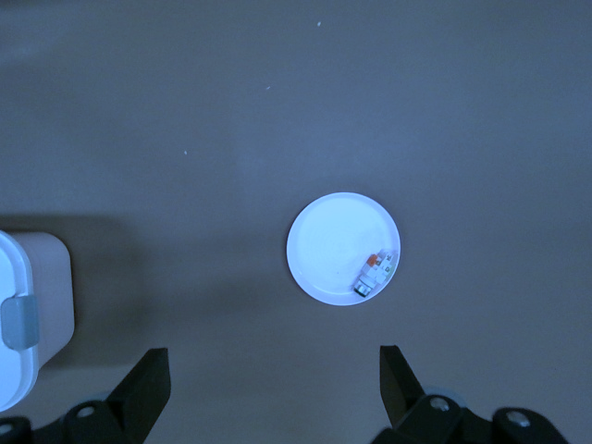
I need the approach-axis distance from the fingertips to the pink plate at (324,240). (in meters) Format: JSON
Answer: {"value_m": 0.428}
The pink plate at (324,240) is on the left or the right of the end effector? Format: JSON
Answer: {"value": "right"}
